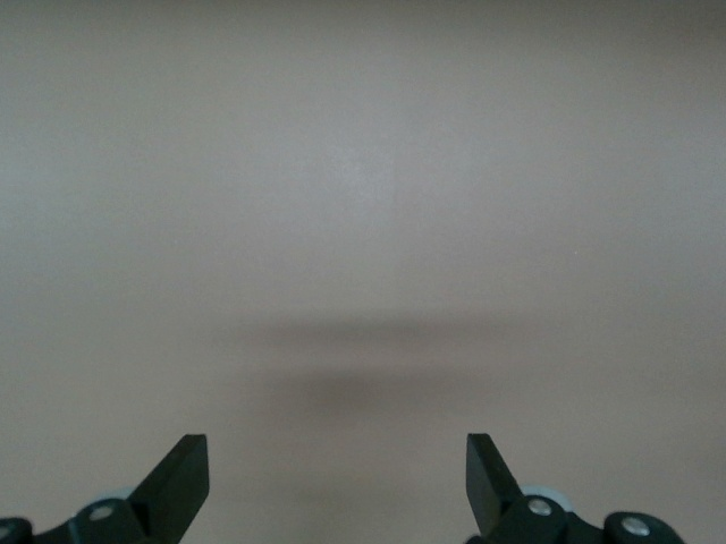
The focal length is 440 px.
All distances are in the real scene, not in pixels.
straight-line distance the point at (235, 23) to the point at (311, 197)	22 centimeters
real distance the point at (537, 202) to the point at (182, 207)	42 centimeters
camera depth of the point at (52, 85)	52 centimeters
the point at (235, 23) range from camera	50 centimeters
